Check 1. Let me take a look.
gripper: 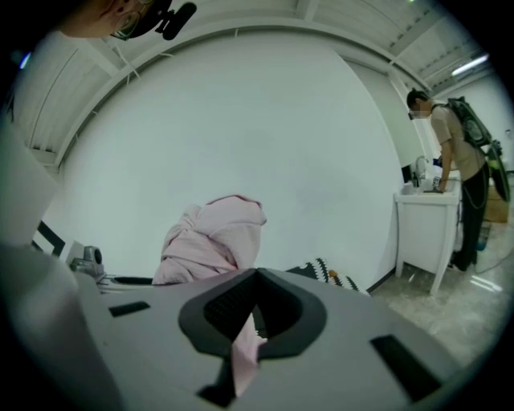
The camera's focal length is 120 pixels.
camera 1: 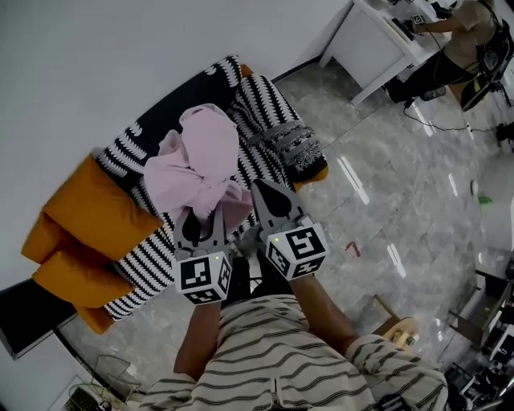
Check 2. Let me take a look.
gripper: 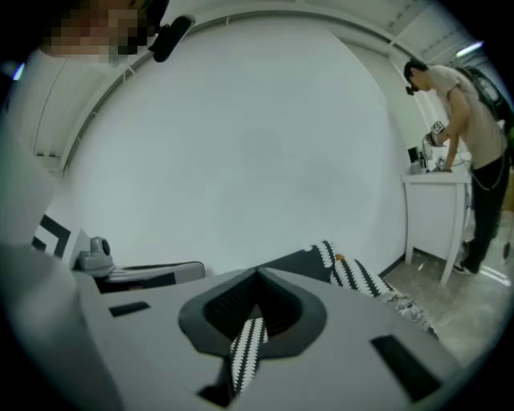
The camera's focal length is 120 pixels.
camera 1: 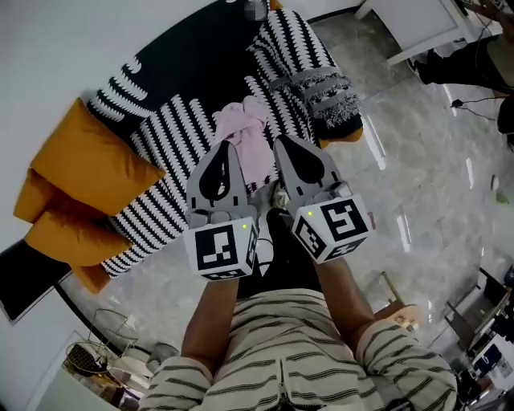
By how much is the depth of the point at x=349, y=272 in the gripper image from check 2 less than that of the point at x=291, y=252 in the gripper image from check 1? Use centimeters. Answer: 19.9 centimeters.
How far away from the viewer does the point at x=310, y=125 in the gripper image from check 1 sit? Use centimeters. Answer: 59.1 centimeters.
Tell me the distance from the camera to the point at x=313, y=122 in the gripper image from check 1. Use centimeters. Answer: 59.0 centimeters.
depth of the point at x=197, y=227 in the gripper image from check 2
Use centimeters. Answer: 60.7 centimeters.
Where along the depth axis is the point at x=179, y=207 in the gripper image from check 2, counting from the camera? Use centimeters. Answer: 59.9 centimeters.
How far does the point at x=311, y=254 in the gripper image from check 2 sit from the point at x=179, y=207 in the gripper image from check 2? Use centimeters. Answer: 73.9 centimeters.
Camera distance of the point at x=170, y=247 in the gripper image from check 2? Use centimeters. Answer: 62.3 centimeters.
